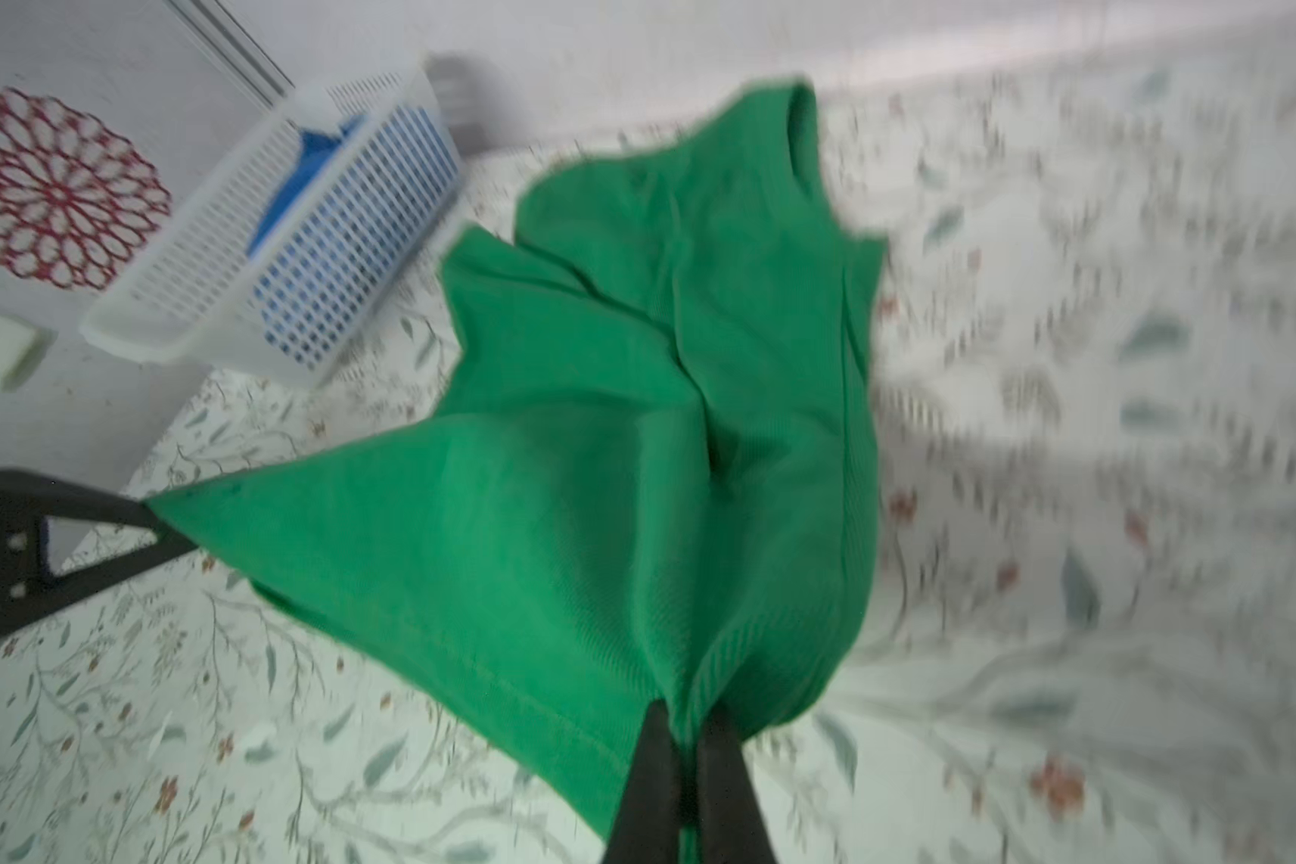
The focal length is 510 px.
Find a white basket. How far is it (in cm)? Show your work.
Location: (263, 313)
Opposite edges: (192, 358), (432, 93)
Apparent span = √((432 − 192)² + (358 − 93)²) = 358 px
True span ≈ 29.9 cm
Distance from the camera = focal length × true span / apparent span = 510 × 29.9 / 358 = 42.6 cm
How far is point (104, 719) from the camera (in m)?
0.371
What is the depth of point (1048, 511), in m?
0.213
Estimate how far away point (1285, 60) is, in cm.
26.6
